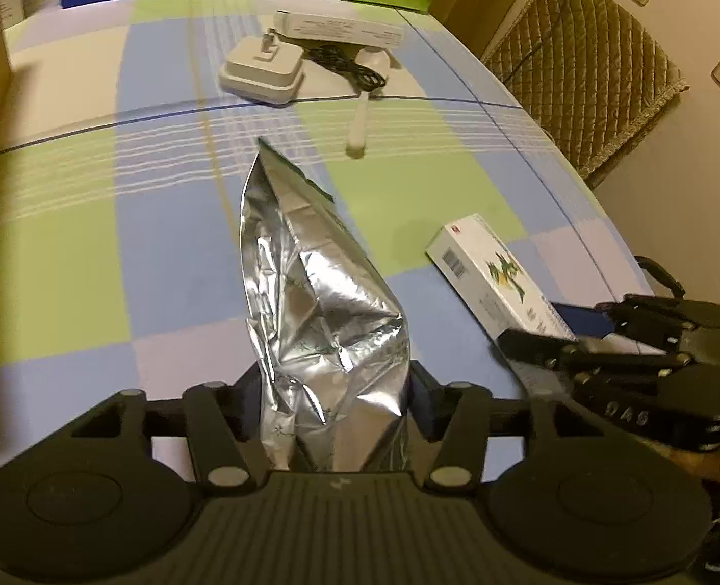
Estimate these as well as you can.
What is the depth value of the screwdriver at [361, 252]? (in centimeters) I can't tell, because I don't see any screwdriver.
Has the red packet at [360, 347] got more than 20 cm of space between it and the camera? I'd need a view that shows the red packet, and this one doesn't.
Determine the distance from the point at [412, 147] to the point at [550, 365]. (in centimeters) 20.8 cm
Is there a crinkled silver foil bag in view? yep
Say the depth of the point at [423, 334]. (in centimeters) 21.9 cm
